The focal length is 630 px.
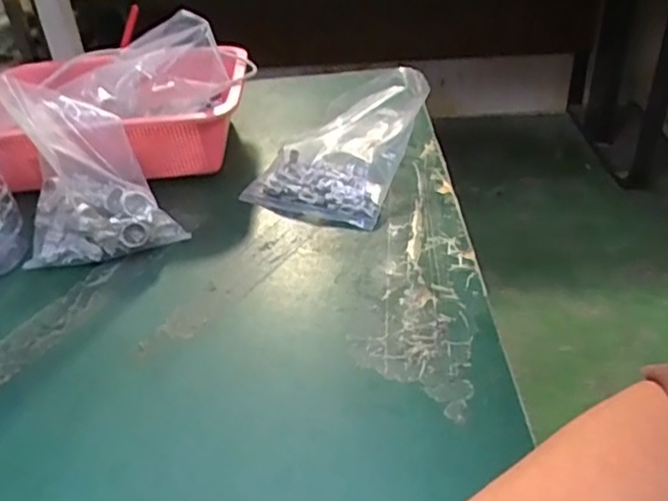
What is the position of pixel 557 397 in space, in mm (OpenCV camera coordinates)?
(457, 300, 1286)

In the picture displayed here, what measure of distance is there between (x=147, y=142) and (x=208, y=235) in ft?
0.397

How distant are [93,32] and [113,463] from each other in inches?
55.91

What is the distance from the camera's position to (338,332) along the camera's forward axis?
1.478 ft

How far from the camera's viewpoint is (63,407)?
0.413 m

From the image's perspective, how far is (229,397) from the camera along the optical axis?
1.324 ft

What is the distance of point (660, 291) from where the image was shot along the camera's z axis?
1.568 meters

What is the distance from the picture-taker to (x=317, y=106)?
0.799 m

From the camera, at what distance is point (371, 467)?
13.77 inches

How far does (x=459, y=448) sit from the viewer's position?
1.182ft

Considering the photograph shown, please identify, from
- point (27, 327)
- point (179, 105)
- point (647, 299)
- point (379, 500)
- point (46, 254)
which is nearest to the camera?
point (379, 500)

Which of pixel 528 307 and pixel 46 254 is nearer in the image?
pixel 46 254

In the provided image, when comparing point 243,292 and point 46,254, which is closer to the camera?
point 243,292

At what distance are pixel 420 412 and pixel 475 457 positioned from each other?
0.147 feet

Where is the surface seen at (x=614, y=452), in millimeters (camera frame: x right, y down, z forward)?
(125, 90, 280)

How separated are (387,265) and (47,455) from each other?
27.7 cm

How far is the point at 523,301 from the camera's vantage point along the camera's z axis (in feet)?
5.208

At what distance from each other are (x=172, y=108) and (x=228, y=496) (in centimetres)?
47.8

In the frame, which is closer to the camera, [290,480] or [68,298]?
[290,480]

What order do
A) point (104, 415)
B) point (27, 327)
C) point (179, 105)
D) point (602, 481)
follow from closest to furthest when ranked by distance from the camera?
1. point (602, 481)
2. point (104, 415)
3. point (27, 327)
4. point (179, 105)

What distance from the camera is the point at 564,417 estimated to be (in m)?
1.272

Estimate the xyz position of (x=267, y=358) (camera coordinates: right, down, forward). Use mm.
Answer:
(-45, 74, 430)

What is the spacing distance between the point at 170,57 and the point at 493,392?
1.424ft
